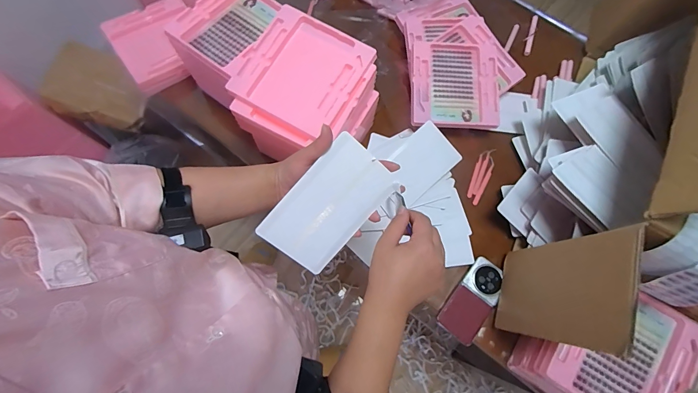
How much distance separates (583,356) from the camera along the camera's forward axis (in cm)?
53.6

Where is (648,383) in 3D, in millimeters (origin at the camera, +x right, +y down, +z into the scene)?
(462, 288, 524)

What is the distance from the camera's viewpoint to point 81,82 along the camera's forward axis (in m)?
1.219

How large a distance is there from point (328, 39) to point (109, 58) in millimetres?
1062

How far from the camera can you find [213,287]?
37.6cm

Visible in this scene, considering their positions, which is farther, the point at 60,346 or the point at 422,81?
the point at 422,81

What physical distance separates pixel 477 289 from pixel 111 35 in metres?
0.995

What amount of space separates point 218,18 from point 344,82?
0.325 m

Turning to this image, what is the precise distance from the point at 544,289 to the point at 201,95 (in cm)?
85.0

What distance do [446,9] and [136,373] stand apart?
966mm

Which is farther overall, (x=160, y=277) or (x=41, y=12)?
(x=41, y=12)

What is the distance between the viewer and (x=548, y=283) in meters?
0.554

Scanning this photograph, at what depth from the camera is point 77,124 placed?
1.229 metres

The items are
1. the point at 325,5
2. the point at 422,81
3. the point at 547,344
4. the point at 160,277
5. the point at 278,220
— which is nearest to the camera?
the point at 160,277

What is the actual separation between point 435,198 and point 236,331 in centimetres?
51.5

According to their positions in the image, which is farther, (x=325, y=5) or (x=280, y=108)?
(x=325, y=5)

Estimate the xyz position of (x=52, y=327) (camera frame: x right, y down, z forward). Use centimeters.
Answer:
(-19.1, 8.4, 21.9)

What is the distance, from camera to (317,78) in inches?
22.93

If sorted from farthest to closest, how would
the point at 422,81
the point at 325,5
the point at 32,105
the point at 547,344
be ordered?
the point at 32,105 > the point at 325,5 > the point at 422,81 > the point at 547,344

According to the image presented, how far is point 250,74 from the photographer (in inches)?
23.12

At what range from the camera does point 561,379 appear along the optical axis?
0.510 m

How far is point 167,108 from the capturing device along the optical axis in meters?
0.866

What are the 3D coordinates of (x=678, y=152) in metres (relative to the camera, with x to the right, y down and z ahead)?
(0.397, -0.053, 0.410)
